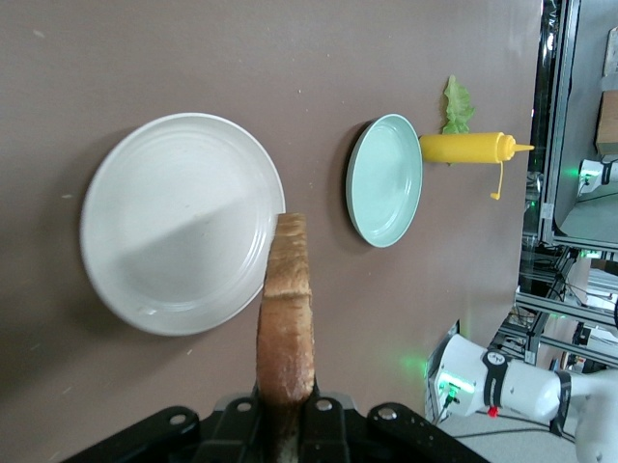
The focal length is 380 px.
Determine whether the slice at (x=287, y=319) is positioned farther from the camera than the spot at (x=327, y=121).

no

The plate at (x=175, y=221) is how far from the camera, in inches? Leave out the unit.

13.5

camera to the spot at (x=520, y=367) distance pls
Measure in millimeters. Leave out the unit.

858

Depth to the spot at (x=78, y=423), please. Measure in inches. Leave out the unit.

12.4

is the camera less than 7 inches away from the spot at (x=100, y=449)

yes

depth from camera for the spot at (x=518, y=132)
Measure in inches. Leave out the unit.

46.8

